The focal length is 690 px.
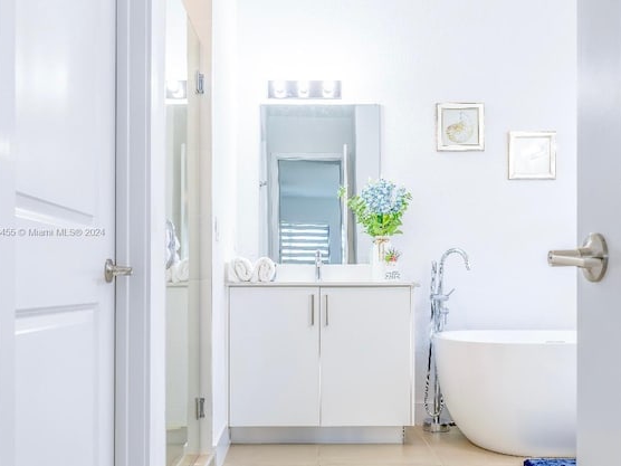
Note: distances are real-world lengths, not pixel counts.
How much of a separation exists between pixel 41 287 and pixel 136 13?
0.83 metres

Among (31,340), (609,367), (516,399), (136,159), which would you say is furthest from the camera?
(516,399)

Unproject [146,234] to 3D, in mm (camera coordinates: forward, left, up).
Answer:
(1761, 416, -3)

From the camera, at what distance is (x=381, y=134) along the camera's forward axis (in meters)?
4.10

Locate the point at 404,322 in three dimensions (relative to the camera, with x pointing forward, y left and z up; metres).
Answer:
(3.46, -0.47, -0.45)

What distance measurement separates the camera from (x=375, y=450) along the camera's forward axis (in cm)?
339

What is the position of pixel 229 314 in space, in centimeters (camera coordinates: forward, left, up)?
(353, 41, -42)

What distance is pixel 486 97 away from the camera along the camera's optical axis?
4090 millimetres

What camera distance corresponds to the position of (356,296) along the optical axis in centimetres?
348

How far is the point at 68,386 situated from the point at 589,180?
41.0 inches

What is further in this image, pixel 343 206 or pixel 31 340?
pixel 343 206

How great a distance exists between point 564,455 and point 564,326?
100cm

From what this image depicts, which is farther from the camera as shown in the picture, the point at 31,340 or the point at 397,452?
the point at 397,452

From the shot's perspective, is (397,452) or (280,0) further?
(280,0)

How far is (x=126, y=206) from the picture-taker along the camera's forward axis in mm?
1732

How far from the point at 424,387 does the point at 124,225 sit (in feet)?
8.91

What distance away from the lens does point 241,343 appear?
11.5 ft

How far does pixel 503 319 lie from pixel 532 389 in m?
0.89

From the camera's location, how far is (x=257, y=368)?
3502 mm

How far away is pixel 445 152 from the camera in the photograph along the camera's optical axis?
160 inches

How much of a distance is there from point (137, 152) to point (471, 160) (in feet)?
8.94

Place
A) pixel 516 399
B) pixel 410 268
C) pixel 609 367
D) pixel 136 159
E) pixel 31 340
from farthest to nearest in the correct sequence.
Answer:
pixel 410 268
pixel 516 399
pixel 136 159
pixel 31 340
pixel 609 367

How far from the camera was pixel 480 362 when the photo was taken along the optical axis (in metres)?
3.28
